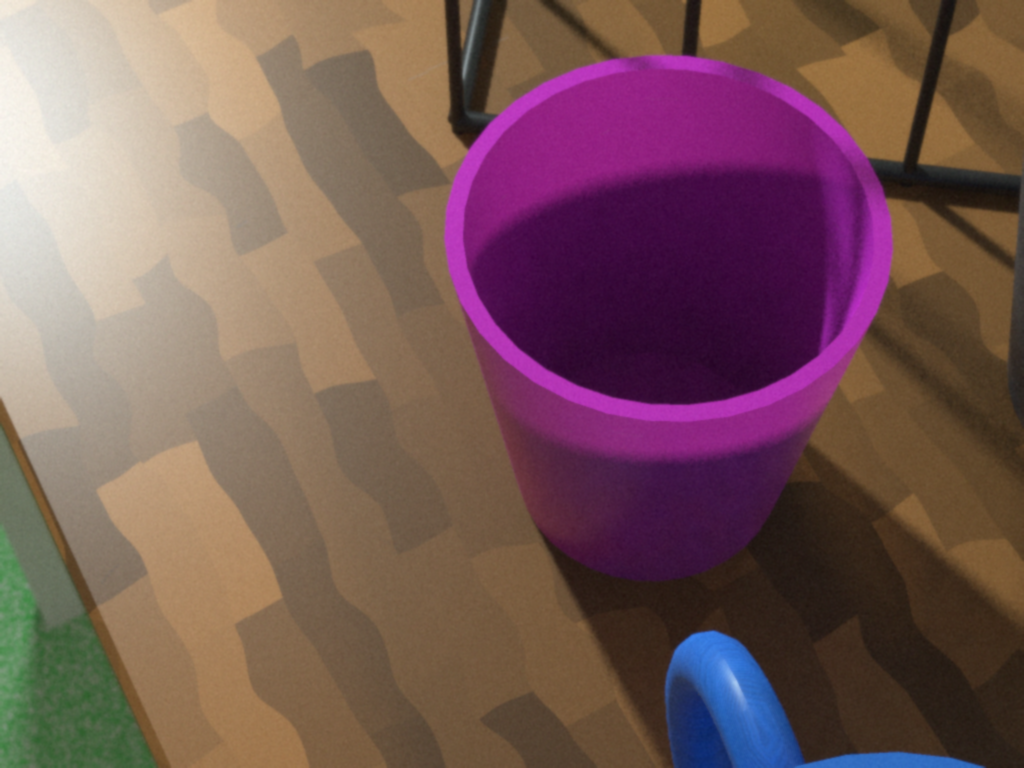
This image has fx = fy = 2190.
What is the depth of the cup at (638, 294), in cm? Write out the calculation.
True span: about 9.2 cm
Edge pixels: (526, 507), (757, 72)
Span in the image = sqrt((757 - 526)^2 + (507 - 72)^2) = 493 px
Depth = focal length * true span / span in the image = 2190 * 9.2 / 493 = 40.9 cm
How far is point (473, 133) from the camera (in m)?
0.470
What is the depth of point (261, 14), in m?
0.488
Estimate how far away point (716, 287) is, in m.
0.416
